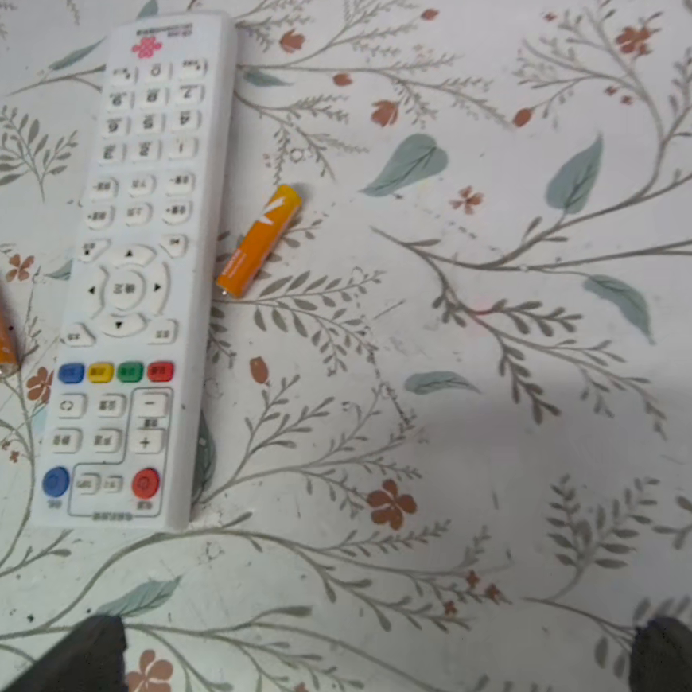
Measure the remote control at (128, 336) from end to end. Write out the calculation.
Physical span ≈ 19.0 cm
Opposite edges: (109, 524), (163, 17)
Span in the image = √((163 − 109)² + (524 − 17)²) = 510 px
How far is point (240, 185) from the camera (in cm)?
21.0
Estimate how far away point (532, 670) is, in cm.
14.8
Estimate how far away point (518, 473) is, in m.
0.163
